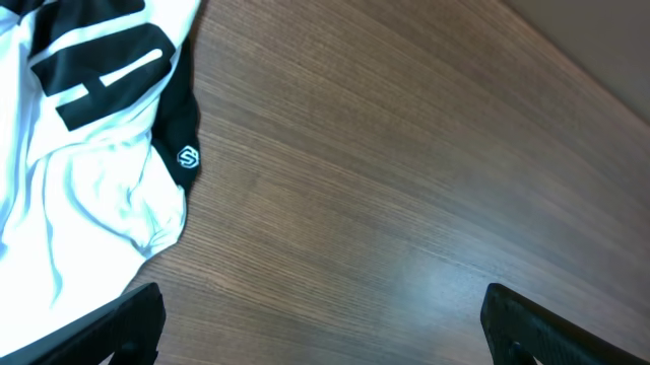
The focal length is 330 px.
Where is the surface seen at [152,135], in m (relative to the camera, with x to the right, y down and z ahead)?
(-0.124, -0.034, 0.234)

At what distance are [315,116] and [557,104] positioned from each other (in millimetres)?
296

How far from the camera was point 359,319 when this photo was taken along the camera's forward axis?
12.11 inches

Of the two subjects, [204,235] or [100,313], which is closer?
[100,313]

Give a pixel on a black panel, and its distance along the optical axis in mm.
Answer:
[182, 142], 247 mm

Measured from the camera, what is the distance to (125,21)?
0.22 meters

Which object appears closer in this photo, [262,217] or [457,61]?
[262,217]

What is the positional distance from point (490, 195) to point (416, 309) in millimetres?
145

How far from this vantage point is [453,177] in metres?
0.34

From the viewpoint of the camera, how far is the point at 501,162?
0.36 m

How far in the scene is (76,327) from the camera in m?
0.07

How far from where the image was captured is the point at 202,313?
0.862 ft

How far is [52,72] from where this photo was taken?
0.652 ft

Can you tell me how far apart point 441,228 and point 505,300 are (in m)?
0.26

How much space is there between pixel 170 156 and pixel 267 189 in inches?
3.09

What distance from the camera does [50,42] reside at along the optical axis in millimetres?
197

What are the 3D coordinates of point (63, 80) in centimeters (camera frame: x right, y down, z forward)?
(-16.2, -6.4, 20.2)

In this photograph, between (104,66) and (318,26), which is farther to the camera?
(318,26)
